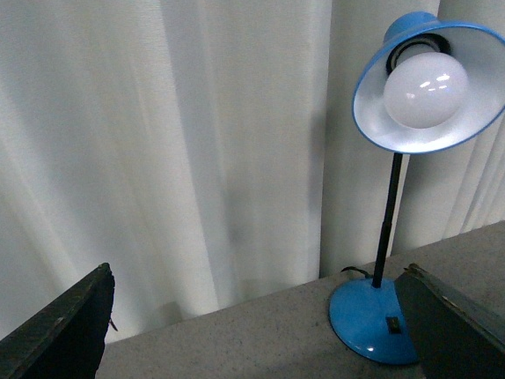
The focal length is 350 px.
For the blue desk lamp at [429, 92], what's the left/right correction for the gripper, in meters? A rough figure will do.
0.15 m right.
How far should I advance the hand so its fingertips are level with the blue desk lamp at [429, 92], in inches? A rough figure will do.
~8 in.
